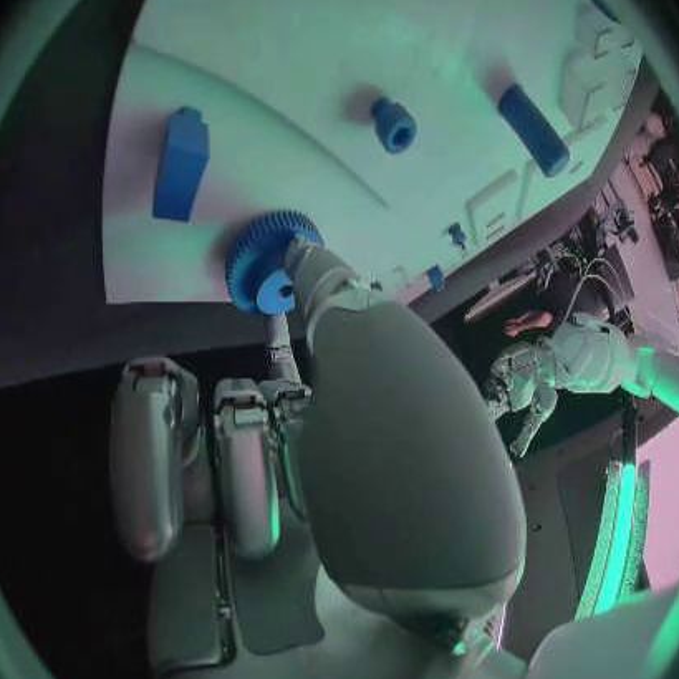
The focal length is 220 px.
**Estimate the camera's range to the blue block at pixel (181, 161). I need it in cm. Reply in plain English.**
The blue block at pixel (181, 161) is at a depth of 4.5cm.

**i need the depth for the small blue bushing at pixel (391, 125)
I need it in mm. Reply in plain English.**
The small blue bushing at pixel (391, 125) lies at roughly 62mm from the camera.

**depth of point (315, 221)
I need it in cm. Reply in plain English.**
In this image, the depth of point (315, 221) is roughly 12.7cm.

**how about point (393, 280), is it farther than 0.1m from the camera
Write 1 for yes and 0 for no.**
1

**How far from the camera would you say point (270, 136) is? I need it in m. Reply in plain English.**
The z-distance from the camera to point (270, 136) is 0.072m.

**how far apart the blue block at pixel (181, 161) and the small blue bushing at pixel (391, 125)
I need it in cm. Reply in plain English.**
A string stretched from the blue block at pixel (181, 161) to the small blue bushing at pixel (391, 125) would measure 6.6cm.

